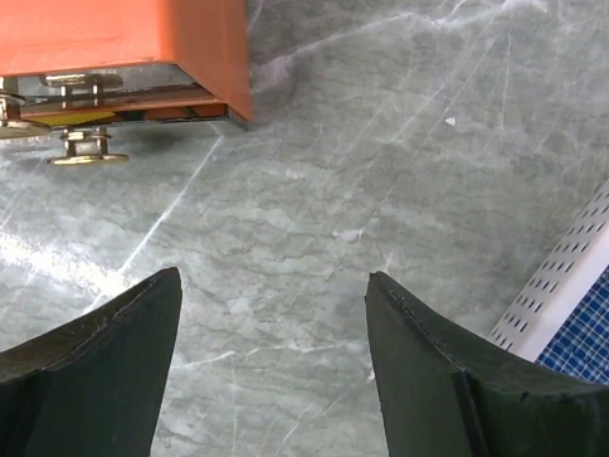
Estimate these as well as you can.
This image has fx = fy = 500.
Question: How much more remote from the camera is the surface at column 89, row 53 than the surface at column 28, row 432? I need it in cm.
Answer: 7.3

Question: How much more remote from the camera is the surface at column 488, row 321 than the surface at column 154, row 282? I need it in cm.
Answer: 15.9

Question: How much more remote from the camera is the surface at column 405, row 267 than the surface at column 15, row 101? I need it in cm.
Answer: 11.3

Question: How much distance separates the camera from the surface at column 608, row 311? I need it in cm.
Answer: 23.3

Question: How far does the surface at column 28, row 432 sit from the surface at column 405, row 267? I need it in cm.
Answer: 24.3

